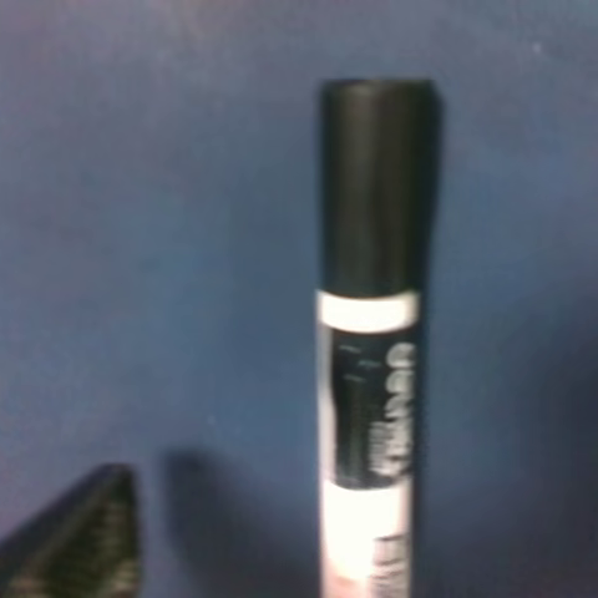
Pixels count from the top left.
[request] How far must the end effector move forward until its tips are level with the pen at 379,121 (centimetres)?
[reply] 0.8 cm along the approach axis.
